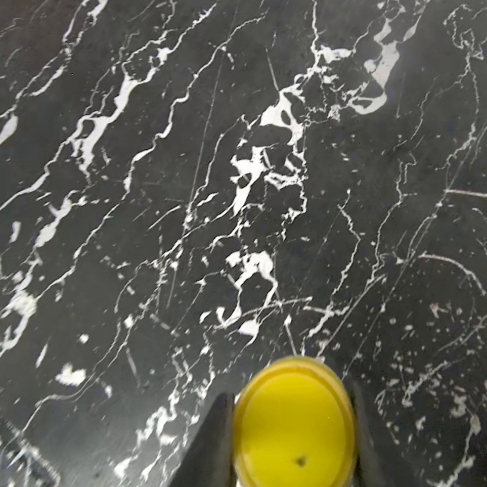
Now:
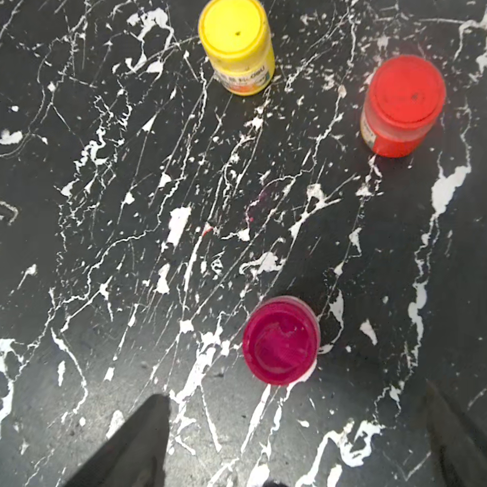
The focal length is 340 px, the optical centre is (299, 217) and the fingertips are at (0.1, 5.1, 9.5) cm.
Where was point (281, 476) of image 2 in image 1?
out of view
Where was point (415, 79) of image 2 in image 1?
out of view
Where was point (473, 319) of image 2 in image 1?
out of view
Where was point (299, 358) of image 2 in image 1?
out of view
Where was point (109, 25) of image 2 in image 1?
[206, 259]
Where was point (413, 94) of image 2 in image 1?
out of view
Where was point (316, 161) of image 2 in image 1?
out of view
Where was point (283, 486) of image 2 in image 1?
out of view
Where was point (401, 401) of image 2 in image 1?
out of view
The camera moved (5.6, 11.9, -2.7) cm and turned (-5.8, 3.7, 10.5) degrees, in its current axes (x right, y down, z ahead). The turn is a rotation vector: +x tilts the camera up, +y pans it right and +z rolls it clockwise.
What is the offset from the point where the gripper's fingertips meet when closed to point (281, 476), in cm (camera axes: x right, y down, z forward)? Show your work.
In image 1: out of view, so can't triangulate
Depth by eye ≈ 15.9 cm
Right of the camera ≈ -0.8 cm
Down from the camera ≈ 11.3 cm
Offset = (right, down, depth) − fingertips = (-0.8, 11.3, 15.9) − (0.1, 5.1, 9.5) = (-0.9, 6.2, 6.4) cm
Between the fingers? no
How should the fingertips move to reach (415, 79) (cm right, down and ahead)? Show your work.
In image 1: out of view, so can't triangulate
Depth by eye ≈ 14.9 cm
Right of the camera ≈ 5.1 cm
Down from the camera ≈ -5.7 cm
Offset = (right, down, depth) − fingertips = (5.1, -5.7, 14.9) − (0.1, 5.1, 9.5) = (5.0, -10.8, 5.4) cm
Between the fingers? no
